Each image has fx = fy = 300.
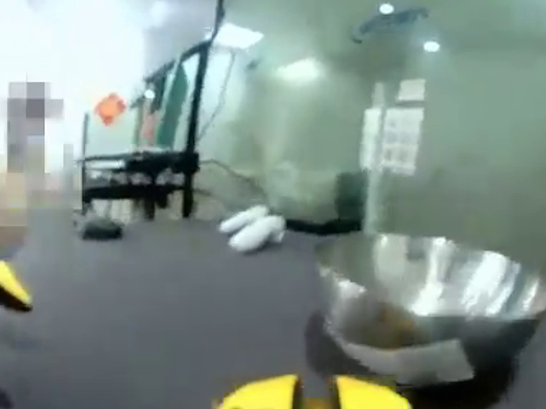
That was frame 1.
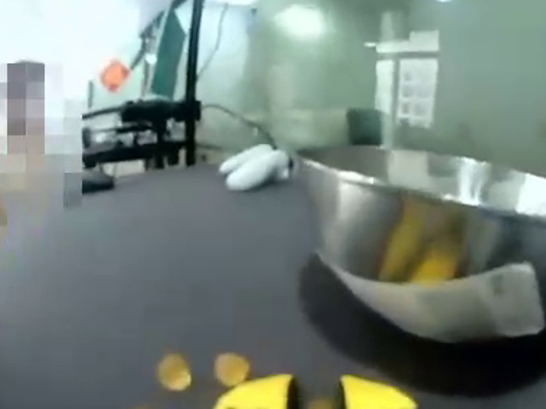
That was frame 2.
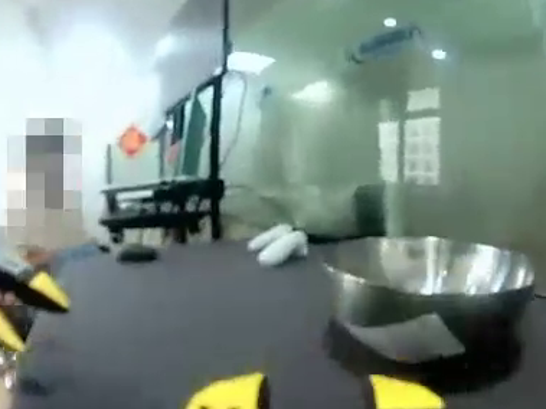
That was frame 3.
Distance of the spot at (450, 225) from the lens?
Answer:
approx. 545 mm
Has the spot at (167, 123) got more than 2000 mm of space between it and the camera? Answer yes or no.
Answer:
no
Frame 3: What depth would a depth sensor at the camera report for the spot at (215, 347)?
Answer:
approx. 265 mm
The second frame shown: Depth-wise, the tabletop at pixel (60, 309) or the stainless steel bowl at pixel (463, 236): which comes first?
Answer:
the stainless steel bowl
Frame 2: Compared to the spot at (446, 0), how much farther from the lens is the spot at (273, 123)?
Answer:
approx. 573 mm
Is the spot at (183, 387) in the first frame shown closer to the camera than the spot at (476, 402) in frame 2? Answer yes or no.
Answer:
no
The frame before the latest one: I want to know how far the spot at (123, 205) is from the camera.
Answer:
approx. 403 mm
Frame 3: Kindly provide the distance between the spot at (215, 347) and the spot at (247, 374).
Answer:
approx. 57 mm
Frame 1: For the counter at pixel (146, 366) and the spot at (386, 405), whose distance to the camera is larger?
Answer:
the counter at pixel (146, 366)
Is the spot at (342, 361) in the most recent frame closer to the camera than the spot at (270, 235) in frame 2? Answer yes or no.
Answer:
yes
